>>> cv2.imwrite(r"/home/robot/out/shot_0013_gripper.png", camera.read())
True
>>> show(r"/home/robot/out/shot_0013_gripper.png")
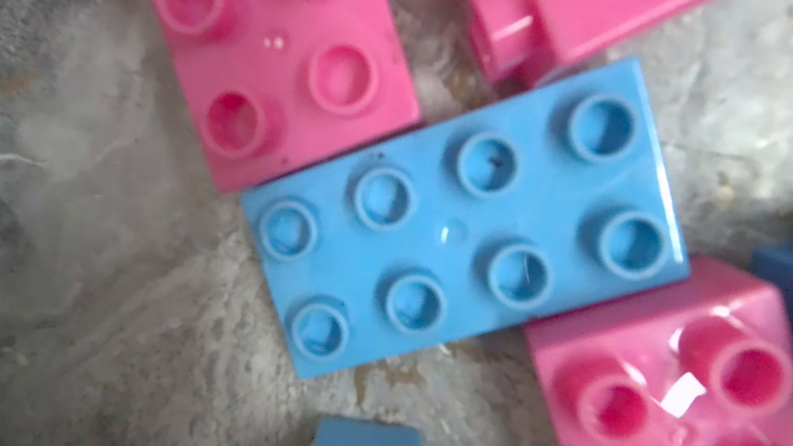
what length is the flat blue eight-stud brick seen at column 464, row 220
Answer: 6.3 cm
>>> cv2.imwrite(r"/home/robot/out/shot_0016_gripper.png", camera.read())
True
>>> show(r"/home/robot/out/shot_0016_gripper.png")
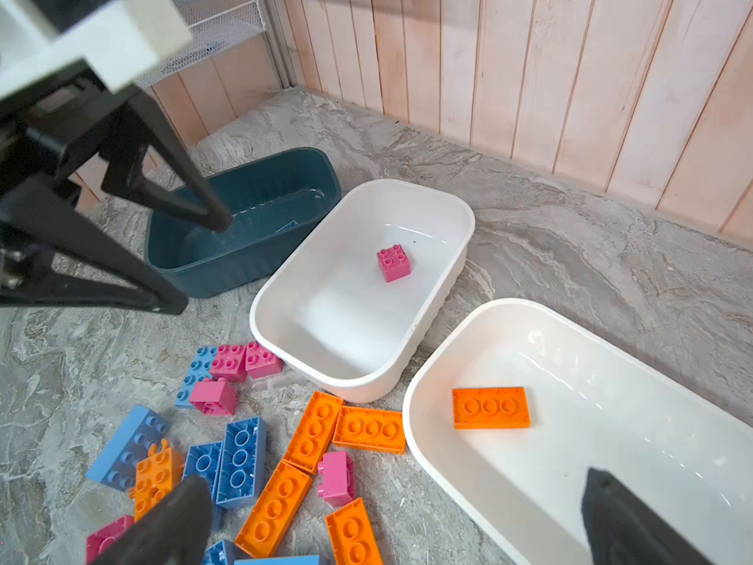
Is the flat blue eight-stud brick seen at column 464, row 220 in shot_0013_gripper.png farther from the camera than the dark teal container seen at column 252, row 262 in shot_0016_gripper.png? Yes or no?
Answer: no
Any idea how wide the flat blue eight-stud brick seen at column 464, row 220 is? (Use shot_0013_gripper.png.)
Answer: 3.2 cm
